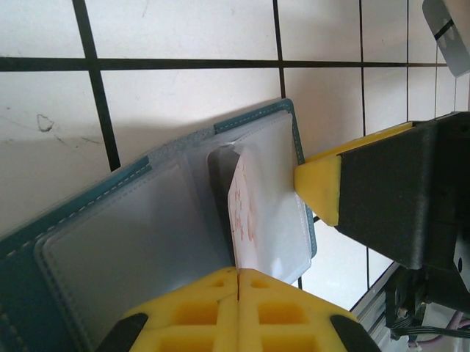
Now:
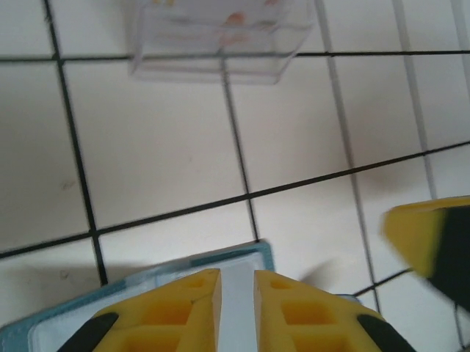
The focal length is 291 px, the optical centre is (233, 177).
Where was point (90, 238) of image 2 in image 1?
[87, 73]
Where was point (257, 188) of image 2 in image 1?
[287, 56]
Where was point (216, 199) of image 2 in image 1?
[248, 56]
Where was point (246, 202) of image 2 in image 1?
[276, 69]
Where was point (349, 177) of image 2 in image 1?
[358, 68]
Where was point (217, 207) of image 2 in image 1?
[249, 68]
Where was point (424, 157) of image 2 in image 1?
[405, 66]
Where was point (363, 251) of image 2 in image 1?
hidden
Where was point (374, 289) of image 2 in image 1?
hidden
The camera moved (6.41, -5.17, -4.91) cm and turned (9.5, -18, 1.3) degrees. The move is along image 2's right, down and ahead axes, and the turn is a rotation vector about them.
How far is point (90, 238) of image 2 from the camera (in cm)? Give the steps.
Match in image 1: (87, 73)
Lens distortion: small
With the camera's turn undone = (87, 73) rotated by (-9.5, 18, -1.3) degrees = (191, 134)
Parallax in y = 134 - 238 = -104 px
Pixels from centre = 134 - 177 = -43 px
Depth = (focal length * move down - pixels from centre * move ahead) / parallax = (291 * (-5.17) - (-43) * (-4.91)) / (-104) = (-1504.47 - 211.13) / (-104) = -1715.6 / (-104) = 16.5 cm
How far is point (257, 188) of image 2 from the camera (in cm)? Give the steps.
Match in image 1: (287, 56)
Lens distortion: small
With the camera's turn undone = (287, 56) rotated by (-9.5, 18, -1.3) degrees = (382, 97)
Parallax in x = 382 - 257 = 125 px
Pixels from centre = 382 - 233 = 149 px
Depth = (focal length * move right - pixels from centre * move ahead) / parallax = (291 * 6.41 - 149 * (-4.91)) / 125 = (1865.31 - (-731.59)) / 125 = 2596.9 / 125 = 20.8 cm
